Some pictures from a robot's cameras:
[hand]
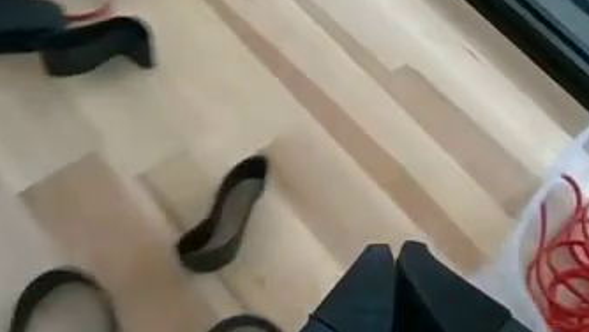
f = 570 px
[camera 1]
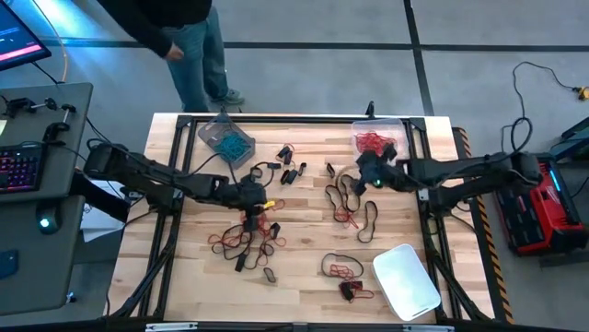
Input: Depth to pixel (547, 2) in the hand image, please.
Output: around 1.660m
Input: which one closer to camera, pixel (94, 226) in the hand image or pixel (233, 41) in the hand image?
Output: pixel (94, 226) in the hand image
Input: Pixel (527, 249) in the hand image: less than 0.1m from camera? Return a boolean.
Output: false
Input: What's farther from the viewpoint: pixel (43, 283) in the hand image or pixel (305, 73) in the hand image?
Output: pixel (305, 73) in the hand image
